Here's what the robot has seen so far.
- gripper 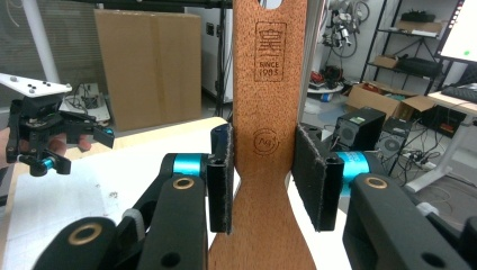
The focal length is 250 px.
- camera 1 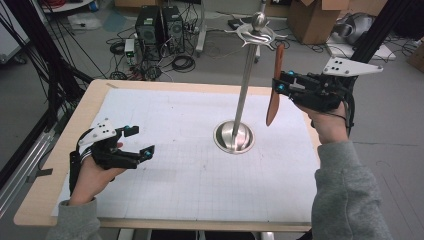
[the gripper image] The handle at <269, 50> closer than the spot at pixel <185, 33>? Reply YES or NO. YES
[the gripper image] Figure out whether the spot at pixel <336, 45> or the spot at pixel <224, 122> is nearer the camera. Looking at the spot at pixel <224, 122> and the spot at pixel <336, 45>, the camera sits closer to the spot at pixel <224, 122>.
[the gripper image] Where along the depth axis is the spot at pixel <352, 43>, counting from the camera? The camera sees the spot at pixel <352, 43> at a depth of 3.03 m.
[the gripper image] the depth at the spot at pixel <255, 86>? Along the camera's viewing axis, the spot at pixel <255, 86> is 0.09 m out.
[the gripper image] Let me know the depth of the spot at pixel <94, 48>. In camera coordinates, the spot at pixel <94, 48> has a depth of 2.48 m.
